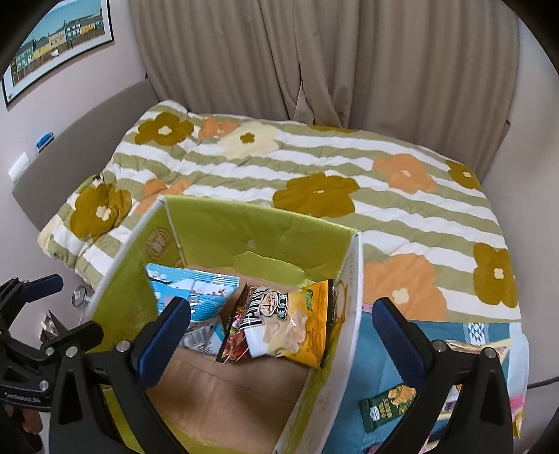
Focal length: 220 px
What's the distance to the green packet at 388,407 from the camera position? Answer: Approx. 180 mm.
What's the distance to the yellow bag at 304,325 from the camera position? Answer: Approx. 198 mm.
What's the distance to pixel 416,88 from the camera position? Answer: Approx. 688 mm.
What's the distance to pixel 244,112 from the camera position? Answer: Approx. 1157 mm.
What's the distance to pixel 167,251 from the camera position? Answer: Approx. 274 mm.
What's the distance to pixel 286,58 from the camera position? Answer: Approx. 767 mm.
